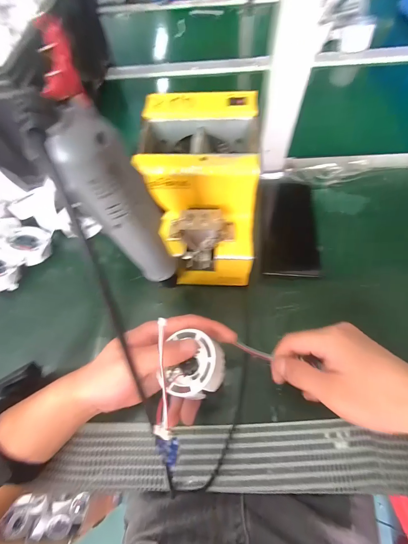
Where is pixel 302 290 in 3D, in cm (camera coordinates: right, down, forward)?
(12.8, 2.4, 34.5)

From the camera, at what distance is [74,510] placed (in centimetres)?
67.0

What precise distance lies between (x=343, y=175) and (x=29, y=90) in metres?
0.462

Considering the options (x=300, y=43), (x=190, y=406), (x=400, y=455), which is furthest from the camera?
(x=300, y=43)

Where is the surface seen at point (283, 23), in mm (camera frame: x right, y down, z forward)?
(81, -252, 268)

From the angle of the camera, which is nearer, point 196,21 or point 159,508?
point 159,508

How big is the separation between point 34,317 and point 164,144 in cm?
28.5

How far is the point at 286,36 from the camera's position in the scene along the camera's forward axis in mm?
274

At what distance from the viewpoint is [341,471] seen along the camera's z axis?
258mm

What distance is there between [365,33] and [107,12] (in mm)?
713

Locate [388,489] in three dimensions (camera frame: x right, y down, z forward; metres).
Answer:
(0.172, 0.203, 0.247)

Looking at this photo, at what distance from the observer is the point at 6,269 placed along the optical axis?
362mm

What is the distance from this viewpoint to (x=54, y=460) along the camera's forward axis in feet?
0.838

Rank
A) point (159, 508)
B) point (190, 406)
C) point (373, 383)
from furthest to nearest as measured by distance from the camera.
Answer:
point (159, 508)
point (190, 406)
point (373, 383)

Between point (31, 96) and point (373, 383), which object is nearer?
point (373, 383)

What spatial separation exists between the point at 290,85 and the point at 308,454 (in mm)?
404

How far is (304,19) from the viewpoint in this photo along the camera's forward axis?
0.259 m

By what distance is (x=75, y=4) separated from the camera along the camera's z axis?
505 millimetres

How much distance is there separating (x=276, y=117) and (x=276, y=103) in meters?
0.019

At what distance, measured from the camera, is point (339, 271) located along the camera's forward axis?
1.194ft

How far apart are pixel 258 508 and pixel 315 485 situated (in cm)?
14.7

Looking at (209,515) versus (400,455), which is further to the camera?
(209,515)

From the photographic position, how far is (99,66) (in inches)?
24.67
